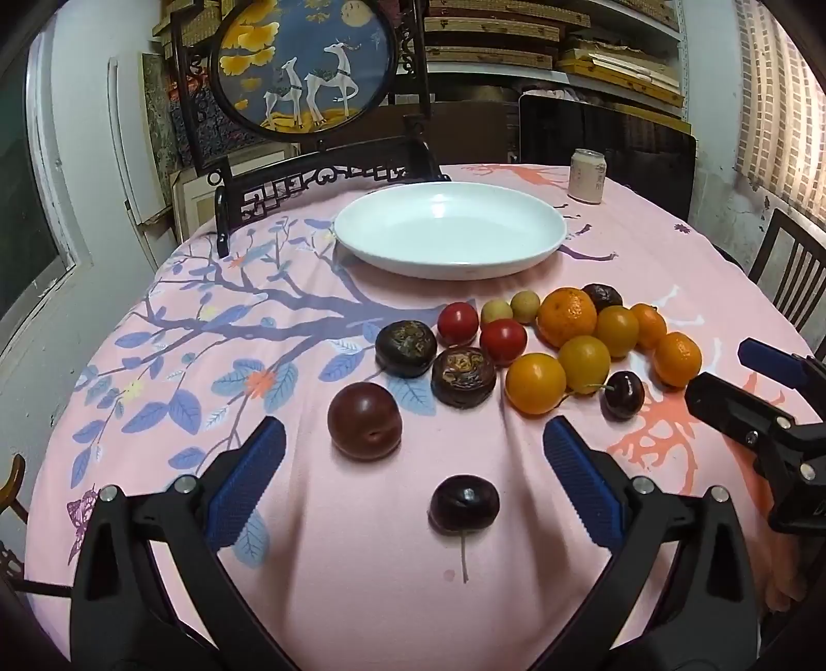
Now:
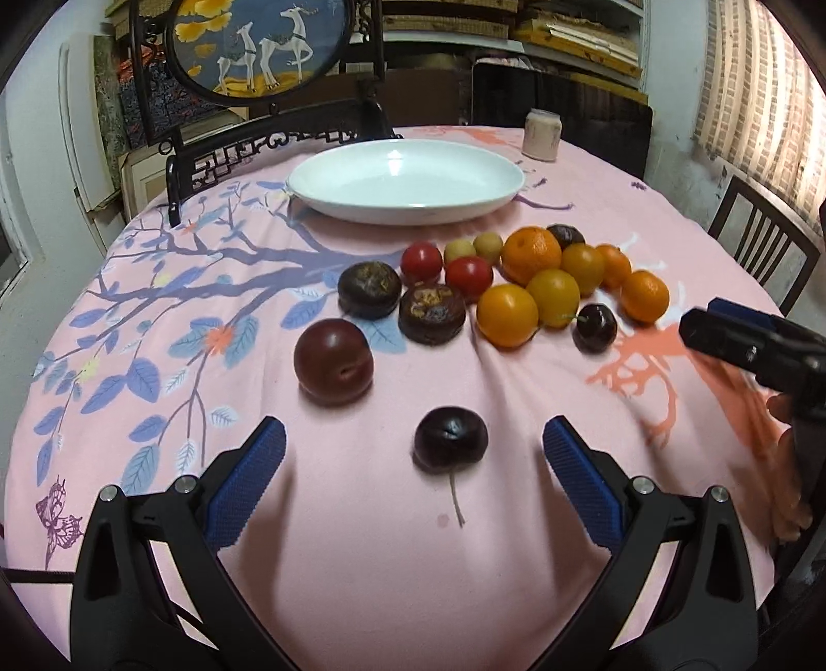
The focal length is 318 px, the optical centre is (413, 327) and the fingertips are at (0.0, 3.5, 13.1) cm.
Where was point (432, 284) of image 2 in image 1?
[466, 348]
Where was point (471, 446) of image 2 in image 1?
[482, 513]
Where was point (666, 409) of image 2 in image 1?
[683, 480]
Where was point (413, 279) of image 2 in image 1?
[449, 341]
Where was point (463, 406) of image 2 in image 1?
[480, 476]
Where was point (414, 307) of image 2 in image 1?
[446, 372]
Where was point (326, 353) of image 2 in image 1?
[357, 416]
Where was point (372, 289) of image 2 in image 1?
[408, 351]
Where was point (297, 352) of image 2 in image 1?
[331, 410]
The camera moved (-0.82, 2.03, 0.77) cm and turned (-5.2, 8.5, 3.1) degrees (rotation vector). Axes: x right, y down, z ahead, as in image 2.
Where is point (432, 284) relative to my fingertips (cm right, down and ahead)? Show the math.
Same point in image 1: (466, 348)
Lens distortion: small
Without the rotation = (466, 348) rotated by (5.2, -8.5, -3.1) degrees = (419, 317)
Shift in y = 317 - 284 = 33 px
Pixels from centre = 317 - 327 = -10 px
Depth = (focal length * move down - pixels from centre * move ahead) / shift = (318 * 2.03 - (-10) * 0.77) / 33 = (645.54 - (-7.7)) / 33 = 653.24 / 33 = 19.8 cm
Right of the camera = (x - centre x) * depth / focal length = (432 - 413) * 19.8 / 318 = 1.2 cm
Down from the camera = (y - centre y) * depth / focal length = (284 - 327) * 19.8 / 318 = -2.7 cm
From the fingertips = (right, down, depth) - fingertips = (1.2, -2.7, 19.8) - (0.0, 3.5, 13.1) = (1.2, -6.2, 6.7) cm
If I closed now, would that point be between the fingertips? no
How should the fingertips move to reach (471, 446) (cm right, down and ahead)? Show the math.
Same point in image 1: (482, 513)
Lens distortion: too large to triangulate
Depth by eye ~ 12.0 cm
Right of the camera ~ 2.3 cm
Down from the camera ~ 4.8 cm
From the fingertips = (right, down, depth) - fingertips = (2.3, 4.8, 12.0) - (0.0, 3.5, 13.1) = (2.3, 1.3, -1.1) cm
If I closed now, would that point be between the fingertips? maybe
